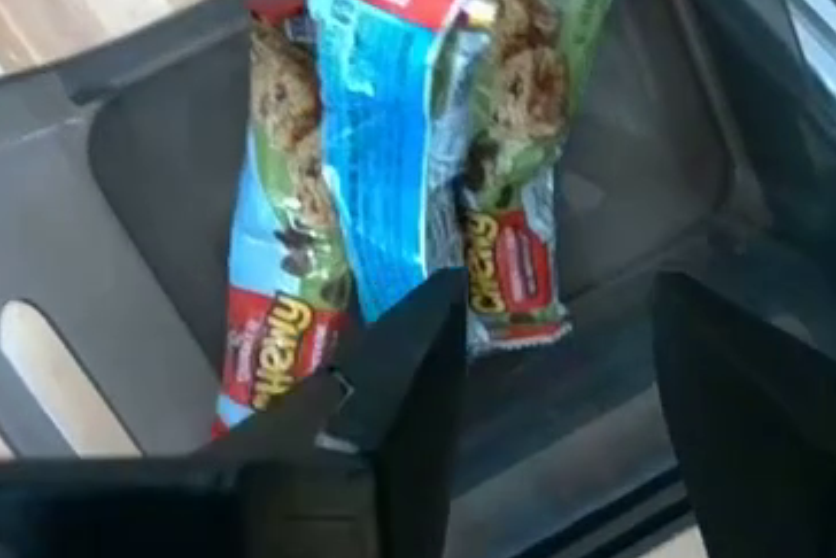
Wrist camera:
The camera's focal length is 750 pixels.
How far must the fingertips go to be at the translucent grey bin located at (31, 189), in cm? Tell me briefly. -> The translucent grey bin located at (31, 189) sits 13.5 centimetres from the gripper's fingertips.
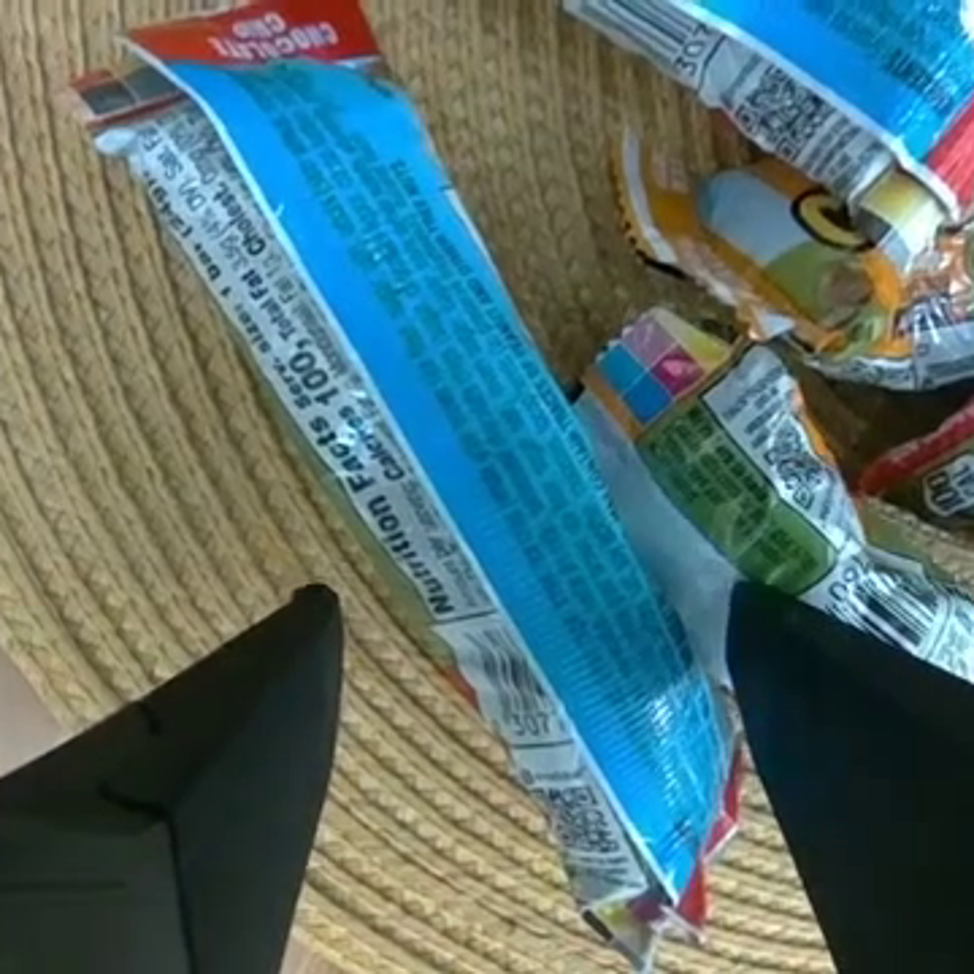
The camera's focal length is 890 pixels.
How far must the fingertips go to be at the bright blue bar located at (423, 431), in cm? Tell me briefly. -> The bright blue bar located at (423, 431) sits 3.3 centimetres from the gripper's fingertips.
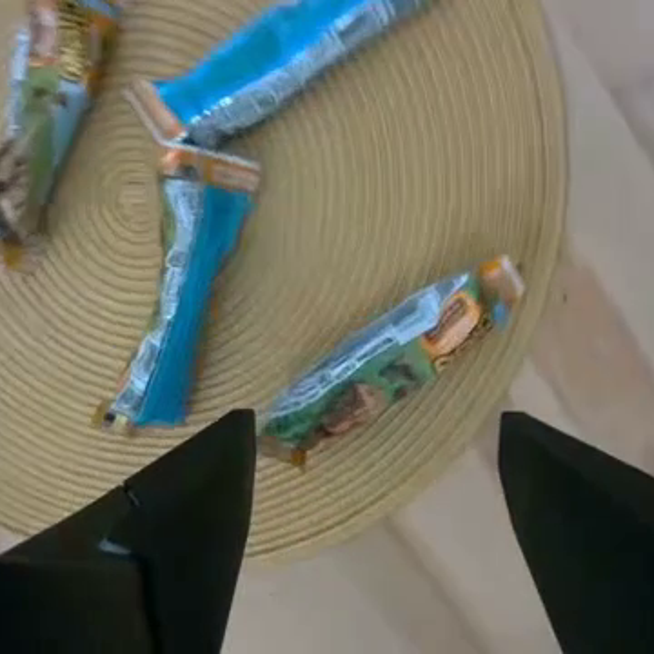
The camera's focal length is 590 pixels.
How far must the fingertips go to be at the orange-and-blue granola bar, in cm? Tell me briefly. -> The orange-and-blue granola bar sits 13.7 centimetres from the gripper's fingertips.
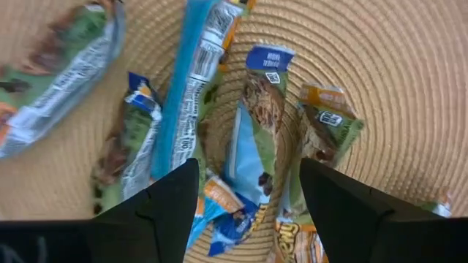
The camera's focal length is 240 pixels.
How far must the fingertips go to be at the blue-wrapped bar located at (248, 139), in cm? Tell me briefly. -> The blue-wrapped bar located at (248, 139) sits 2.8 centimetres from the gripper's fingertips.
